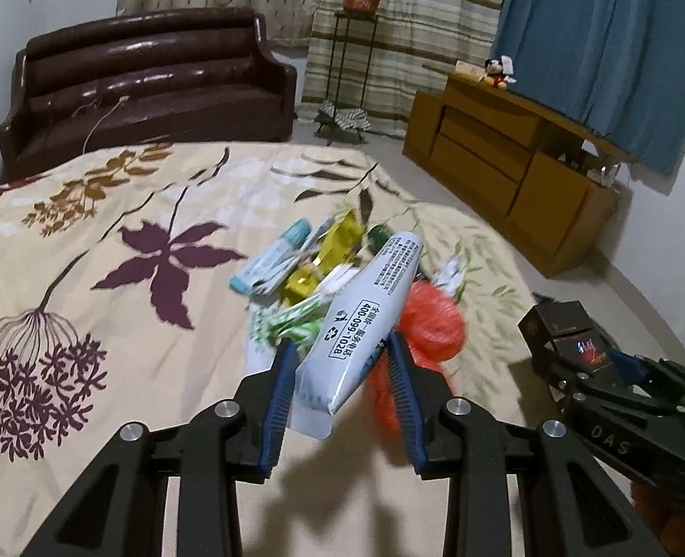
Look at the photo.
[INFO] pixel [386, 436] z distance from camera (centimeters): 16.8
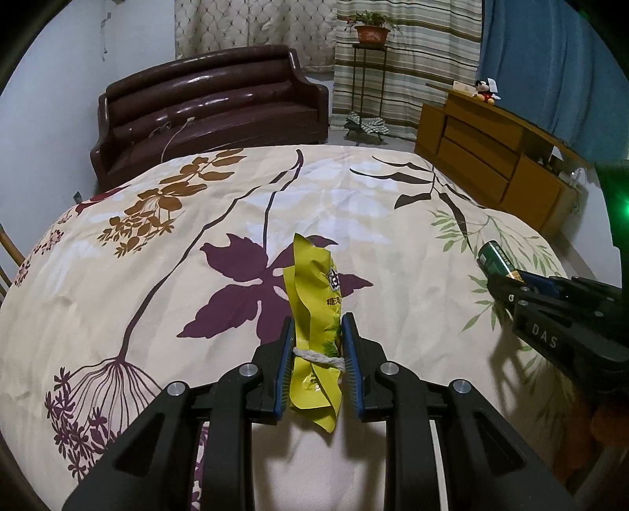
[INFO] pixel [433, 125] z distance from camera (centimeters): 153.7
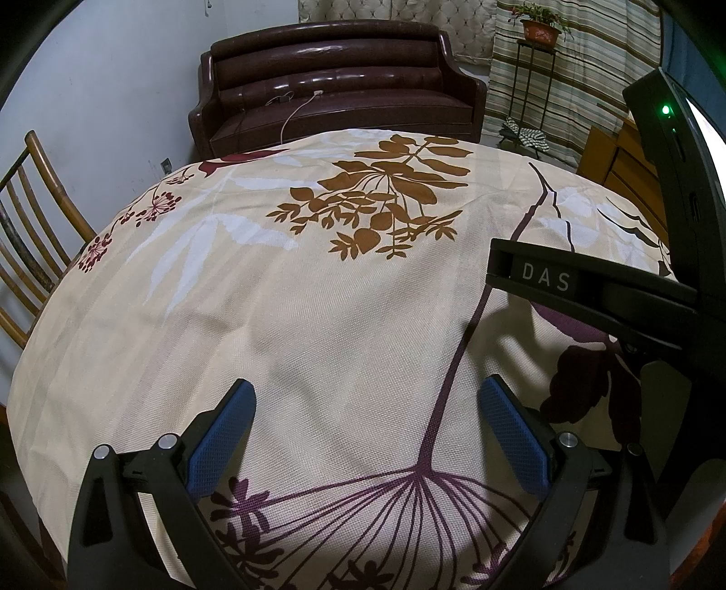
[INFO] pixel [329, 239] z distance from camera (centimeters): 16.8
